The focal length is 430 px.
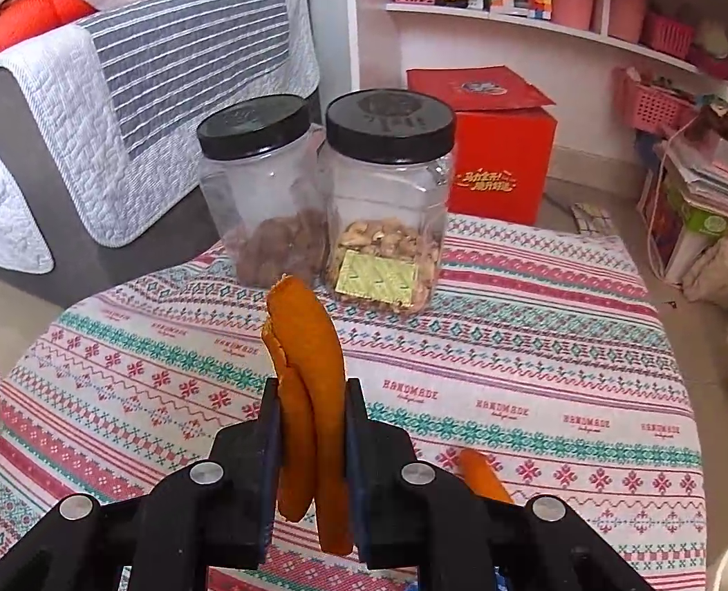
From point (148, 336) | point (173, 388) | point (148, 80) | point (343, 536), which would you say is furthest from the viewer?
point (148, 80)

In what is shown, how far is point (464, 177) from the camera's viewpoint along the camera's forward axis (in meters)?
0.783

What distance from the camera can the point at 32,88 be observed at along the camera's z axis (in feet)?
1.061

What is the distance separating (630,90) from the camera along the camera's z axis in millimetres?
769

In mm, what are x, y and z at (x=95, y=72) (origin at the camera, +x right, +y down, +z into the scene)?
(-324, -279, 397)

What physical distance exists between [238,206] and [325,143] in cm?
9.0

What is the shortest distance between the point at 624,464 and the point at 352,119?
31.4cm

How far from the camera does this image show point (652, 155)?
0.823 m

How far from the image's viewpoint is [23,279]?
0.677 metres

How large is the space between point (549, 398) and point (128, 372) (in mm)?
340

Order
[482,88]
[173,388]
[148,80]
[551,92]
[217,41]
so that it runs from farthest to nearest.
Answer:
[551,92]
[482,88]
[217,41]
[148,80]
[173,388]

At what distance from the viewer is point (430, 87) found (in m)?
0.806

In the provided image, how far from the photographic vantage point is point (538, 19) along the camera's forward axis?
28.70 inches

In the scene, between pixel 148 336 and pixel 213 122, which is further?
pixel 148 336

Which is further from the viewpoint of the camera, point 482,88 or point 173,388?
point 482,88

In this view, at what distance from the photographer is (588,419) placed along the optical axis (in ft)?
0.939

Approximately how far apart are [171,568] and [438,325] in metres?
0.318

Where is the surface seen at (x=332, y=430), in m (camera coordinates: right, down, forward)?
(-0.007, 0.033, 0.101)

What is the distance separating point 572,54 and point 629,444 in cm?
99.2

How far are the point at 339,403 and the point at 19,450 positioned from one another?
1.051ft

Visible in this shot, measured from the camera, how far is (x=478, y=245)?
425 mm

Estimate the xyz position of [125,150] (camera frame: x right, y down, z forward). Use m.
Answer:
(-0.319, -0.198, 0.489)

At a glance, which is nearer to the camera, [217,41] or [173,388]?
[173,388]
